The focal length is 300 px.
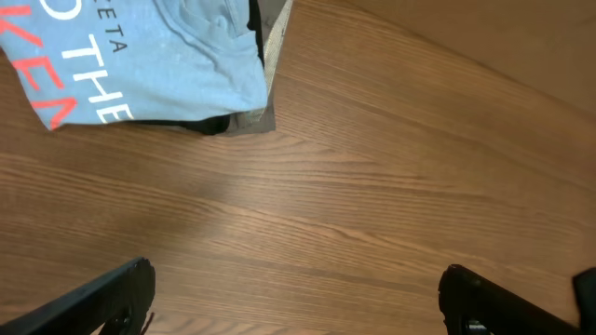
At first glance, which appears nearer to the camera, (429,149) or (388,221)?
(388,221)

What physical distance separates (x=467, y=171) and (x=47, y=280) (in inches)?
26.74

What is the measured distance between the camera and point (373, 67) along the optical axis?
1.727 ft

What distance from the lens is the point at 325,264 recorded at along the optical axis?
0.48m

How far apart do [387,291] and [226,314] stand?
267 millimetres

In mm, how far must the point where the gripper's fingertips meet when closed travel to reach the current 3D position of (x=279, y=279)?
383

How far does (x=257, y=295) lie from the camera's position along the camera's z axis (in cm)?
44.1

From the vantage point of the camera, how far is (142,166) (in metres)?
0.40

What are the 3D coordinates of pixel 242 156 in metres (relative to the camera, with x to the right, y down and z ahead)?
(-0.084, -0.017, 0.445)

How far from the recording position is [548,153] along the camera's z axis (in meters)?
0.66

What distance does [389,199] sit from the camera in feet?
1.71

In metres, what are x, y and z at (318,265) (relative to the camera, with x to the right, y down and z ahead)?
(0.030, 0.153, 0.474)

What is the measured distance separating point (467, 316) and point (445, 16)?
649mm

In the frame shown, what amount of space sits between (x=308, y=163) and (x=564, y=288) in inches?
25.62

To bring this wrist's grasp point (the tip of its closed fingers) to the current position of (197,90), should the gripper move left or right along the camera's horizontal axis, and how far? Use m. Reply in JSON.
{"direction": "left", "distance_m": 0.109}

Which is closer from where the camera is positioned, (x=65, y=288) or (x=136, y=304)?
(x=136, y=304)

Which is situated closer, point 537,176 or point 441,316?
point 441,316

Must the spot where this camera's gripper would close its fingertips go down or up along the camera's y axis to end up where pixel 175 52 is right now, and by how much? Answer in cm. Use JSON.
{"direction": "up", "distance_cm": 15.4}

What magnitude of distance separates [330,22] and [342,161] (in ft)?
0.76

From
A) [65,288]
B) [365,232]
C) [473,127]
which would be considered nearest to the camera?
[65,288]

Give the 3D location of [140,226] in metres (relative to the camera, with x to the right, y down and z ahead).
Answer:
(-0.210, 0.077, 0.397)

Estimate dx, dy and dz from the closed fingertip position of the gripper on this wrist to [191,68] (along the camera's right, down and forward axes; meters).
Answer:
(-0.113, -0.139, 0.223)

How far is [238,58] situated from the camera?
1.086 feet

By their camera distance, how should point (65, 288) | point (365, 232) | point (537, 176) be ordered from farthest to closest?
point (537, 176) > point (365, 232) > point (65, 288)

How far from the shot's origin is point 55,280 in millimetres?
364

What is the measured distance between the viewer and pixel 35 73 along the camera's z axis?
28.6cm

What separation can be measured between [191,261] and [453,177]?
479mm
